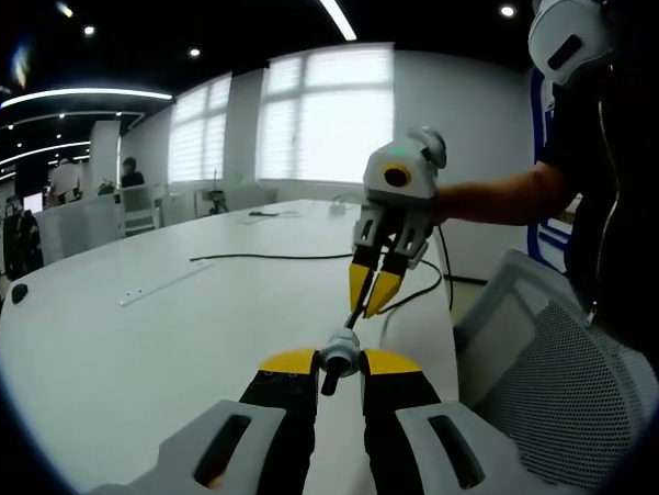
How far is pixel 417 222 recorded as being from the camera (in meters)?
0.234

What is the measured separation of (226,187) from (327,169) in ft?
5.020

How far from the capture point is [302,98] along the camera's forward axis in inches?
95.15

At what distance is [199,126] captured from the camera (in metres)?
3.148

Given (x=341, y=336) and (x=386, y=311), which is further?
(x=386, y=311)

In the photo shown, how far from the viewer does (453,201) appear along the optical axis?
28.8 centimetres

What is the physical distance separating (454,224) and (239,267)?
2.208m

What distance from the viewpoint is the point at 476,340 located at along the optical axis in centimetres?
29.3

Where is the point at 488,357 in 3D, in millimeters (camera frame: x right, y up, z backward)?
(223, -157, -244)

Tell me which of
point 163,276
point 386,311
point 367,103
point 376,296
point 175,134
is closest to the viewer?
point 376,296

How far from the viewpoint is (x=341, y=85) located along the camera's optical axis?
2201 millimetres

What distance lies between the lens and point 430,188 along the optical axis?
0.214 m

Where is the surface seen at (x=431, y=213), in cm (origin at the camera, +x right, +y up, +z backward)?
(11.2, 3.7, -23.6)

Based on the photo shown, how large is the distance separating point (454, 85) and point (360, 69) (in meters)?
1.073

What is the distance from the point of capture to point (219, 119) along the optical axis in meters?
2.947

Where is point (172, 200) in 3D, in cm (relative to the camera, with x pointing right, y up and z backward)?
(-236.0, 69.7, -285.4)

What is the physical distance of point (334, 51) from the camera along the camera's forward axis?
2.096m

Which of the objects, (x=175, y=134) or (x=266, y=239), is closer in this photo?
(x=266, y=239)

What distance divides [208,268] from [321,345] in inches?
15.15

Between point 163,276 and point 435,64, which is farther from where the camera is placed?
point 435,64

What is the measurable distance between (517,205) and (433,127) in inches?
83.76

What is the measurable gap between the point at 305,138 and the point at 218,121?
1.675m

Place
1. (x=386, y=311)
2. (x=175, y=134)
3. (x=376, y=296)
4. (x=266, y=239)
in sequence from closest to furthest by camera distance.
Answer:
(x=376, y=296) < (x=386, y=311) < (x=266, y=239) < (x=175, y=134)
